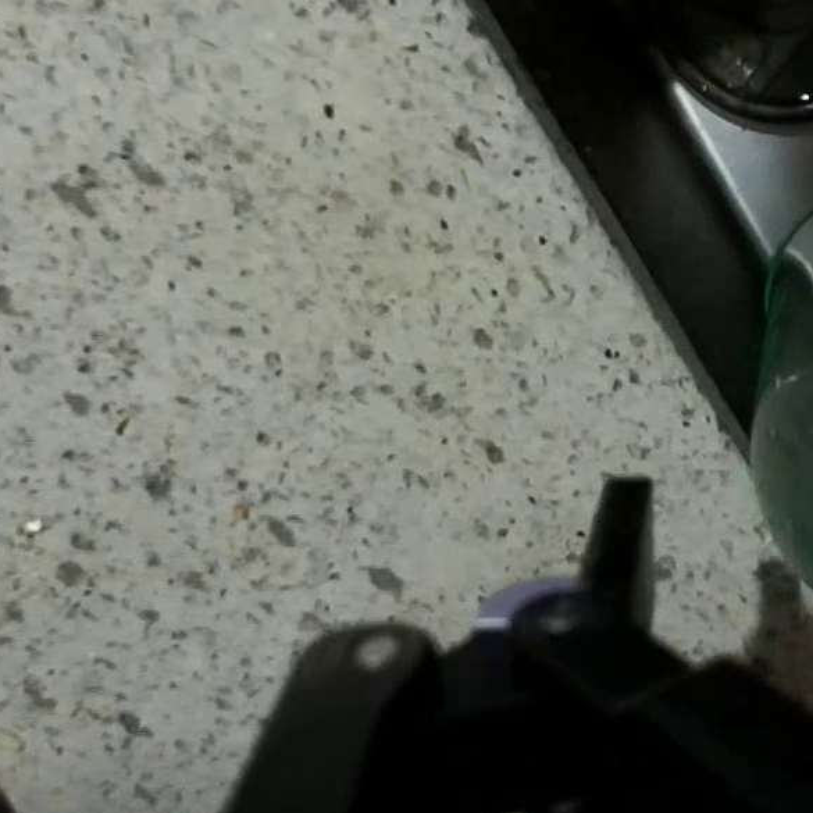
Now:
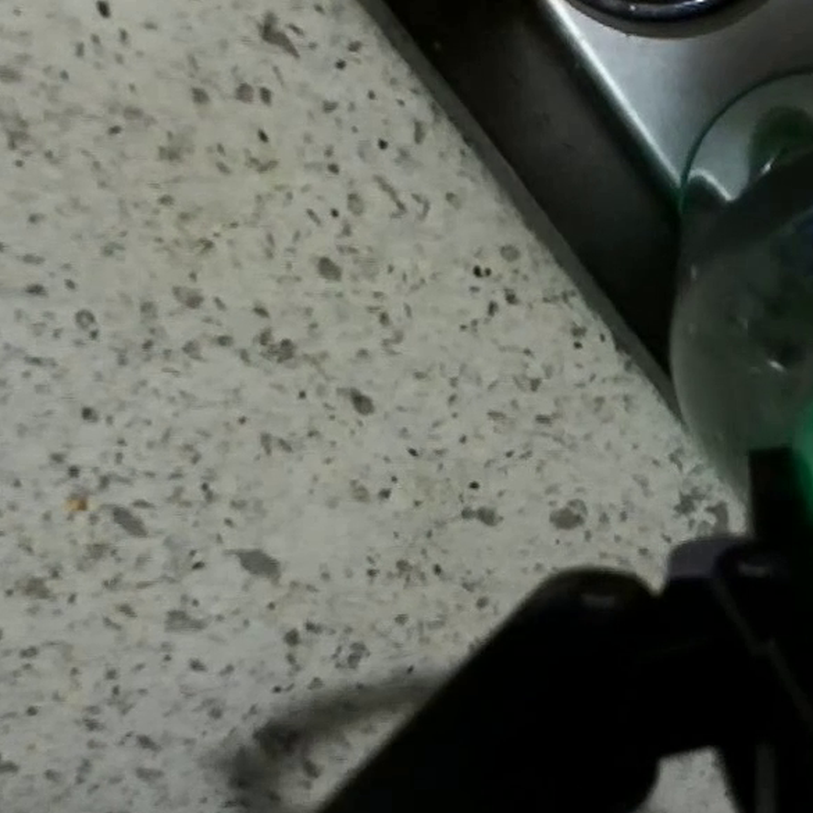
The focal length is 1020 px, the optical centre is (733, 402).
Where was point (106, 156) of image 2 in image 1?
[311, 228]
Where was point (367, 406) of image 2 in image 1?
[498, 456]
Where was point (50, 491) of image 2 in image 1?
[220, 499]
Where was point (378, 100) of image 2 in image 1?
[544, 204]
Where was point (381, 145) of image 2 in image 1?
[541, 241]
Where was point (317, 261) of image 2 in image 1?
[474, 332]
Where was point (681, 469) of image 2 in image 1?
[763, 539]
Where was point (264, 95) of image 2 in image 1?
[450, 191]
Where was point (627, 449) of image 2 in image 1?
[718, 517]
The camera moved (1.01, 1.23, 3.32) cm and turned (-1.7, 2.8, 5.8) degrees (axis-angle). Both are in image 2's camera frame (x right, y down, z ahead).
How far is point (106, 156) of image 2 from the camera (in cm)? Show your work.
In image 1: (311, 228)
Lens distortion: small
With the camera's turn undone = (311, 228) rotated by (1.7, -2.8, -5.8) degrees = (232, 240)
Shift in x = 232 - 106 = 126 px
Pixels from centre = 232 - 733 = -501 px
Depth = (focal length × move right - pixels from centre × move ahead) / shift = (1020 × 1.01 - (-501) × 3.32) / 126 = (1030.2 - (-1663.32)) / 126 = 2693.52 / 126 = 21.4 cm
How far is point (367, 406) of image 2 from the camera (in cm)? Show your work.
In image 1: (498, 456)
Lens distortion: small
With the camera's turn undone = (498, 456) rotated by (1.7, -2.8, -5.8) degrees = (451, 452)
Shift in x = 451 - 367 = 84 px
Pixels from centre = 451 - 733 = -282 px
Depth = (focal length × move right - pixels from centre × move ahead) / shift = (1020 × 1.01 - (-282) × 3.32) / 84 = (1030.2 - (-936.24)) / 84 = 1966.44 / 84 = 23.4 cm
